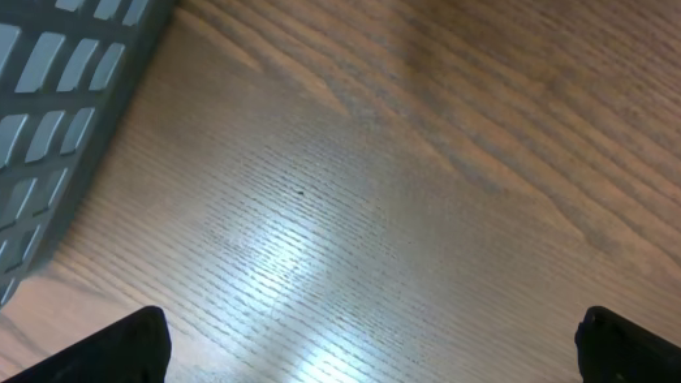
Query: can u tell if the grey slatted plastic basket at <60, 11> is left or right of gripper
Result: left
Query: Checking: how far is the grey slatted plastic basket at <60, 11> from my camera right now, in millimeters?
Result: 153 millimeters
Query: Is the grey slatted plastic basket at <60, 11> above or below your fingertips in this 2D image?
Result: above
